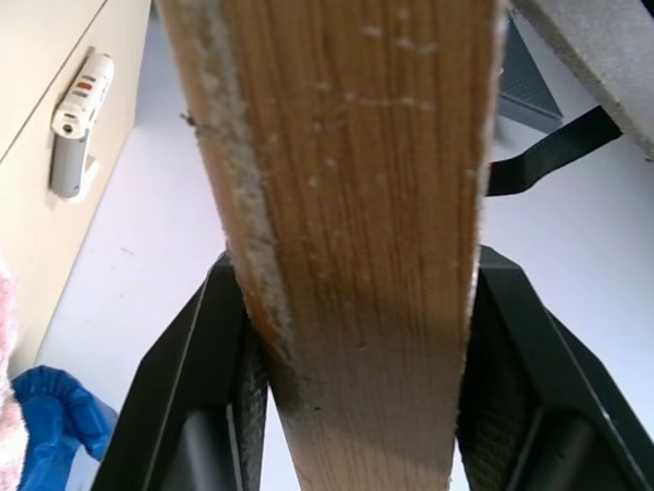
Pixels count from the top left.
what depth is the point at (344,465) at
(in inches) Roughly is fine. ~3 in.
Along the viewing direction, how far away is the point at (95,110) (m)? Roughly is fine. ~0.48 m.
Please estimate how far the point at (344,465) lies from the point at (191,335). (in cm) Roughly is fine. ~4 cm.
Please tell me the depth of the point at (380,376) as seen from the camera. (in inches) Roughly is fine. ~3 in.
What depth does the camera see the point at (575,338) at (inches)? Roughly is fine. ~3 in.
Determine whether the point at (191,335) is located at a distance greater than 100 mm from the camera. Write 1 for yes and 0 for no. 0
